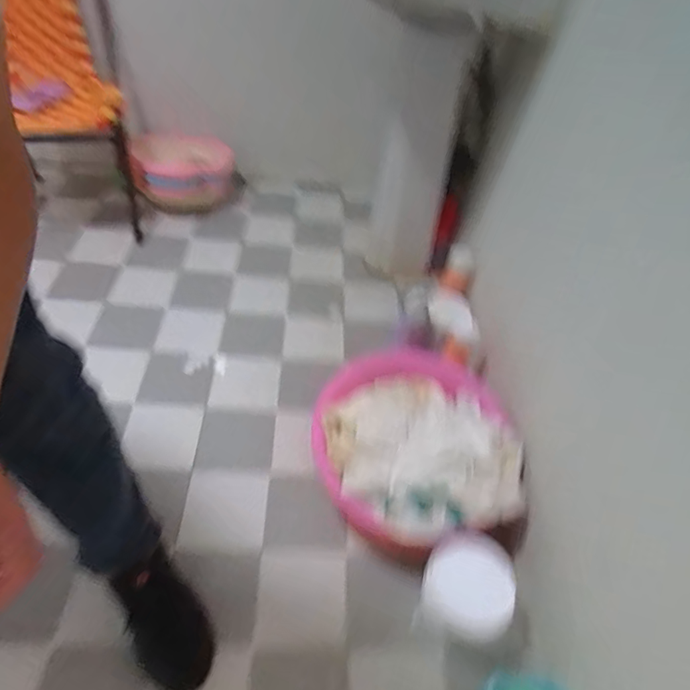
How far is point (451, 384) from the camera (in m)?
0.883
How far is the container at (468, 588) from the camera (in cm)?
80.0
